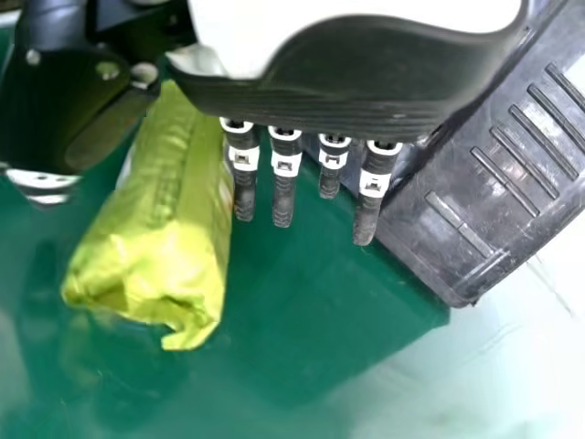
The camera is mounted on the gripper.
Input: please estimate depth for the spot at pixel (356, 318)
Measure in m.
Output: 0.197m.
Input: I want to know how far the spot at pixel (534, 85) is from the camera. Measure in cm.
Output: 16.2cm.
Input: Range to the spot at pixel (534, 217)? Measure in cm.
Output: 18.7cm.
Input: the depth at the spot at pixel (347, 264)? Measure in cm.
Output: 22.3cm.
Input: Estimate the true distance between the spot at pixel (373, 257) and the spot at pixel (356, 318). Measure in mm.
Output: 59mm.
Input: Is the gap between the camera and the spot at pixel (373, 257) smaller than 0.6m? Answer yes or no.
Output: Yes.
